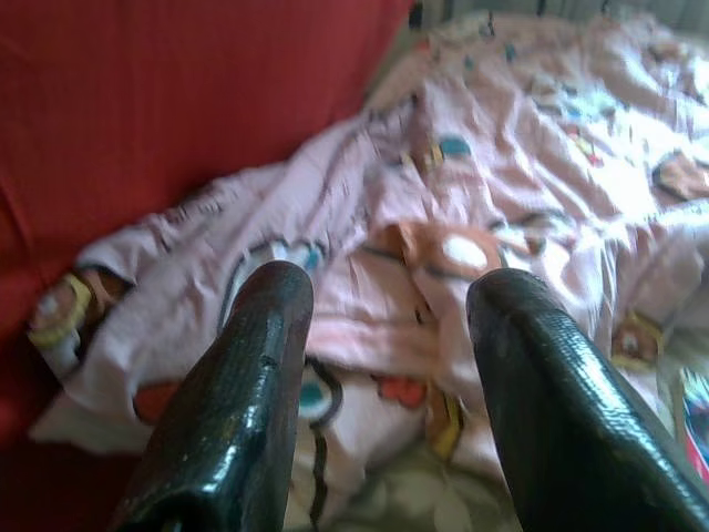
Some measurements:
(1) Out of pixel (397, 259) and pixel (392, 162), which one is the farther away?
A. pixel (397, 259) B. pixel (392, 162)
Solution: B
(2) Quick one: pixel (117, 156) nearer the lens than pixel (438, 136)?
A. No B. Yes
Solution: B
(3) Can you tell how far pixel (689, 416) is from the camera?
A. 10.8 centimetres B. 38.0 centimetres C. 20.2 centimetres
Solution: B
